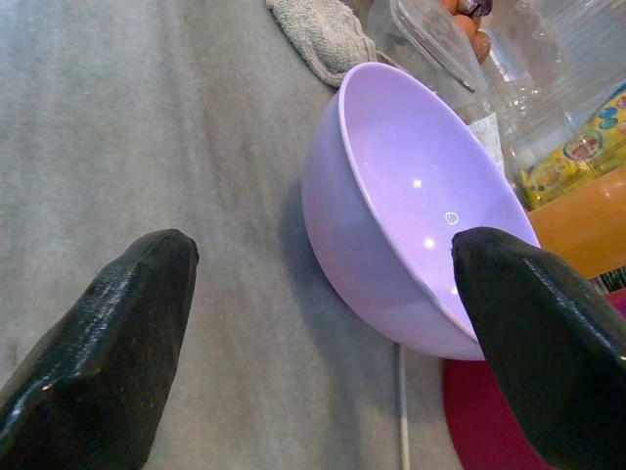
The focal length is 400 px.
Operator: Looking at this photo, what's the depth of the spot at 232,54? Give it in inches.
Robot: 8.1 in
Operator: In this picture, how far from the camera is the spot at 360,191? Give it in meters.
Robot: 0.122 m
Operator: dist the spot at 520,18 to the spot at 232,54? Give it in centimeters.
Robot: 43.9 cm
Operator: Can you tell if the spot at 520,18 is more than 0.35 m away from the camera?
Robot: yes
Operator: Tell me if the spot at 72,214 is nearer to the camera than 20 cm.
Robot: yes
